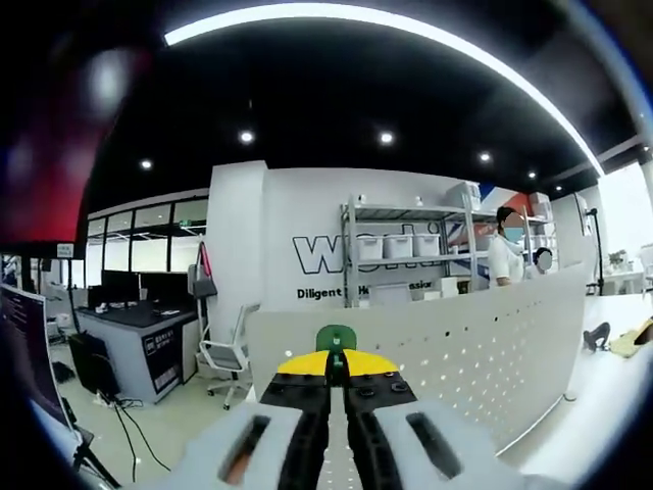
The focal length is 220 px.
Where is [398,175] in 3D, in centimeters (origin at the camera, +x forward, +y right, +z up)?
(288.9, 96.0, 107.9)

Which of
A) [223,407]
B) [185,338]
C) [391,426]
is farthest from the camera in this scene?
[185,338]

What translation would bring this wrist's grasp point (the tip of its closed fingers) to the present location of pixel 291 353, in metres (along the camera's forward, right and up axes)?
(0.045, -0.033, -0.039)

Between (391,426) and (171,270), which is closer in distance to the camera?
(391,426)

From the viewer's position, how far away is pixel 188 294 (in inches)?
101.75

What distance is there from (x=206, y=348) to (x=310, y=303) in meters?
1.341

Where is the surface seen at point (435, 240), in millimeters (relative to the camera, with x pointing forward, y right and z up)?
(2162, 1123, 101)

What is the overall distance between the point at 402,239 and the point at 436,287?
88.4cm

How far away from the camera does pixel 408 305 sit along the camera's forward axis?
0.183m

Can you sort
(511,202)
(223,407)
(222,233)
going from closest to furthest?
(223,407) → (222,233) → (511,202)

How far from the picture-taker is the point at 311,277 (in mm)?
2581

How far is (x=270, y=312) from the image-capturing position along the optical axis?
17.2 centimetres

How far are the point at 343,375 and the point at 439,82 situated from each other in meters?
2.712

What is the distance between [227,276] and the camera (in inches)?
86.84

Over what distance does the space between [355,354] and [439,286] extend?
264.8cm

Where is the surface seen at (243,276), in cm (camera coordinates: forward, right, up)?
(222.9, -98.0, -29.2)

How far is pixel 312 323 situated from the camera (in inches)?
6.84

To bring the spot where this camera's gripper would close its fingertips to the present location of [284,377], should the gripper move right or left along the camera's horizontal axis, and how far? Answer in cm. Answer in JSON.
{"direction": "left", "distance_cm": 1.7}

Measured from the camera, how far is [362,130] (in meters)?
2.509

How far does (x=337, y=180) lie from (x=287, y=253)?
1.168 m

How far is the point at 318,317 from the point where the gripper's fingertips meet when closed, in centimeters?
5.2

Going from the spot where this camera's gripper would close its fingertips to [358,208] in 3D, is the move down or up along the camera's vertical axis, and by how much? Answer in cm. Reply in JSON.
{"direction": "up", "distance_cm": 46.5}

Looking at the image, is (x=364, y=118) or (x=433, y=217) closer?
(x=364, y=118)

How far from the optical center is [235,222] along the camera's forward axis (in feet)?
7.517

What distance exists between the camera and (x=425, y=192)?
2895 millimetres

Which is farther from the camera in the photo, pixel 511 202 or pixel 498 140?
pixel 511 202

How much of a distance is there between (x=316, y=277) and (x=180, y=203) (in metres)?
2.671
